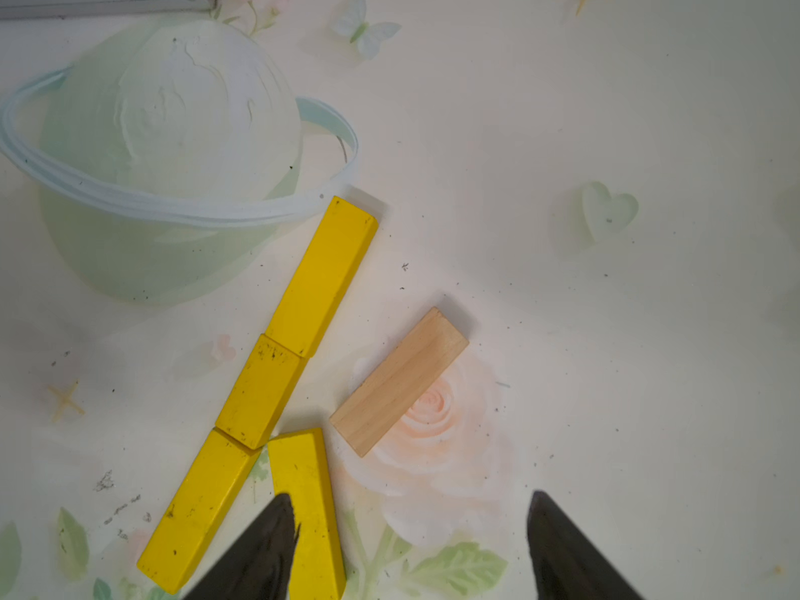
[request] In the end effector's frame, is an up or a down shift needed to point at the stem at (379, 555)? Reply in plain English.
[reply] In gripper coordinates, pointing straight at the stem at (379, 555) requires the gripper to move down.
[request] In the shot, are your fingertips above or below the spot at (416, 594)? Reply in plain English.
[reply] In the shot, the fingertips are above the spot at (416, 594).
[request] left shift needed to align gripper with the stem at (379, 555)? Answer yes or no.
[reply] Yes.
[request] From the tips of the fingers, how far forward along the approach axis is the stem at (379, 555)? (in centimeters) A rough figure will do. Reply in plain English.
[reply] The along-axis distance from the fingertips to the stem at (379, 555) works out to 6 centimeters.
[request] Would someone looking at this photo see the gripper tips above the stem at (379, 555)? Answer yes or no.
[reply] Yes.
